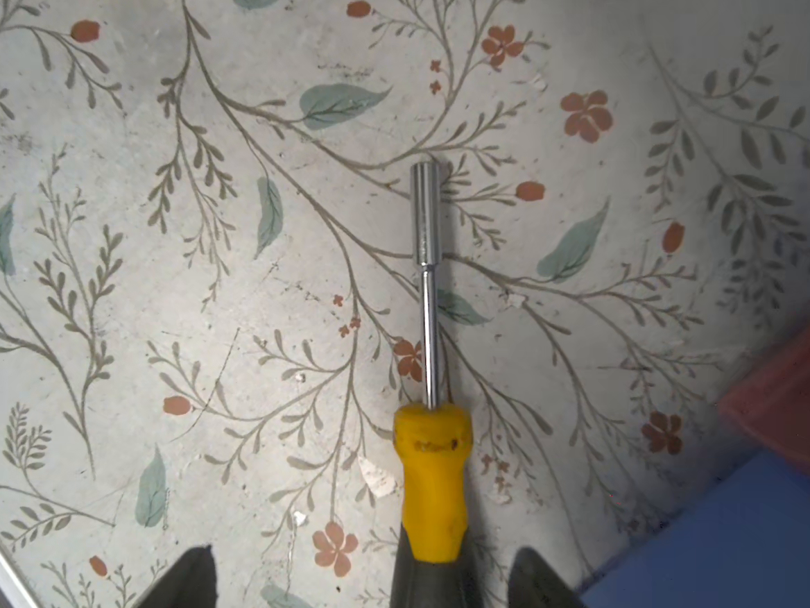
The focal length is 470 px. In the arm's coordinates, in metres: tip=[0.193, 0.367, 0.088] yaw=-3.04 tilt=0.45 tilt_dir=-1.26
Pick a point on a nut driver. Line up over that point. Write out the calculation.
Nut driver: at (434, 516)
Where the gripper would land: (377, 449)
Error right in the picture ≈ 0.020 m
Error up in the picture ≈ -0.012 m
Picture right, in the arm's axes = (cos(yaw), sin(yaw)) = (cos(-3.04), sin(-3.04)) = (-0.995, -0.101)
Picture up, in the arm's axes = (-sin(yaw), cos(yaw)) = (0.101, -0.995)
Move = error right × picture right + error up × picture up = 0.020 × (-0.995, -0.101) + (-0.012) × (0.101, -0.995) = (-0.021, 0.010) m
Goal = tip + move = (0.193, 0.367) + (-0.021, 0.010) = (0.172, 0.377) m
Length of the move = √((-0.021)² + 0.010²) = 0.023 m
Lined up before the move (within 0.02 m)? 0.023 ≥ 0.02, so no
